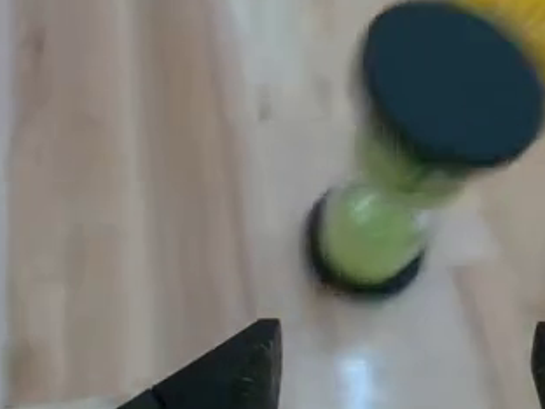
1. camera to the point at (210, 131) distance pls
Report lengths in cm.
roughly 23.1 cm
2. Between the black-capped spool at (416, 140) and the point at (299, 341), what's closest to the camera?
the black-capped spool at (416, 140)
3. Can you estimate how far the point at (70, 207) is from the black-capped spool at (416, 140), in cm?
roughly 13.8 cm
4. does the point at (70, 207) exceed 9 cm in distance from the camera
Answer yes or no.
yes
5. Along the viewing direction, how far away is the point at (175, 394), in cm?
roughly 7.5 cm
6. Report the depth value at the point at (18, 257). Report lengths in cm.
roughly 20.2 cm
